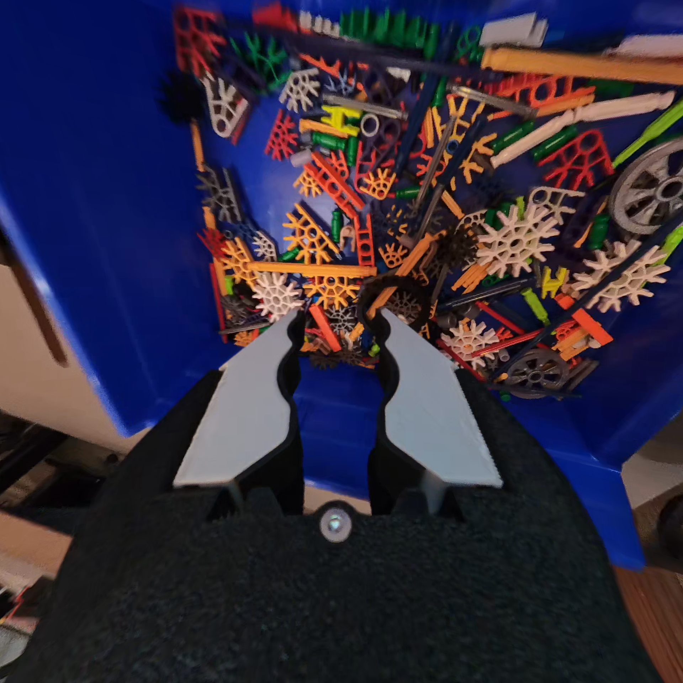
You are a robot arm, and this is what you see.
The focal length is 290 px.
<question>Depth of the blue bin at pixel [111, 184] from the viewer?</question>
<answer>12.9 cm</answer>
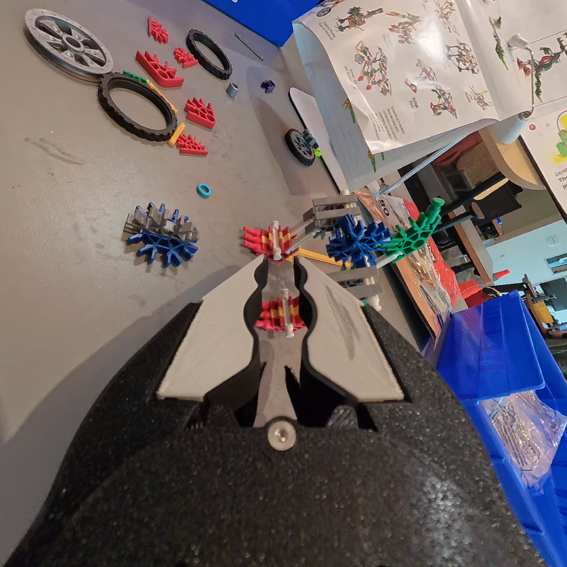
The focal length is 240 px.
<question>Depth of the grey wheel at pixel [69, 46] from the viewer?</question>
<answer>13.6 cm</answer>
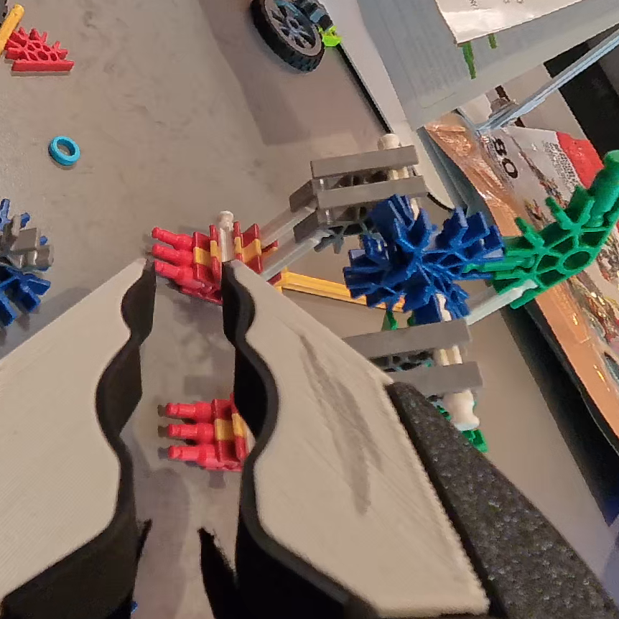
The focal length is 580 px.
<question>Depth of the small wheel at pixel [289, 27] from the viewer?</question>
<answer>30.4 cm</answer>
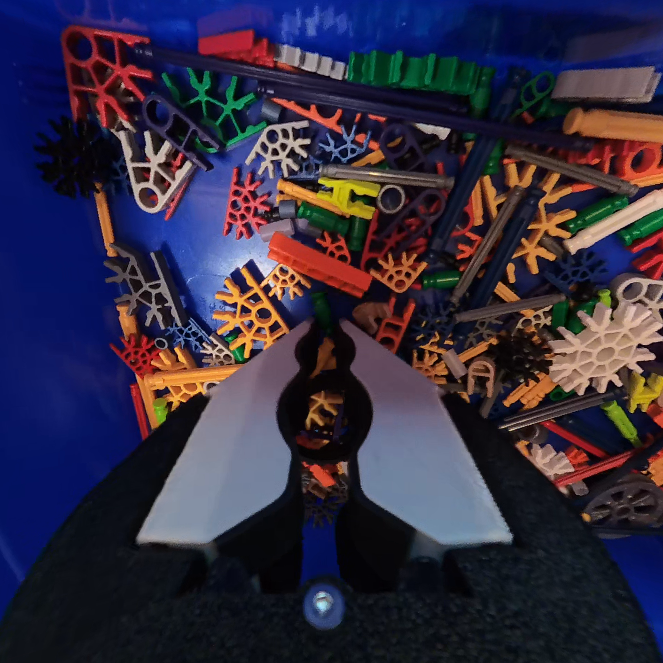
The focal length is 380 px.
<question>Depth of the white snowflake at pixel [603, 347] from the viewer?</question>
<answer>13.4 cm</answer>
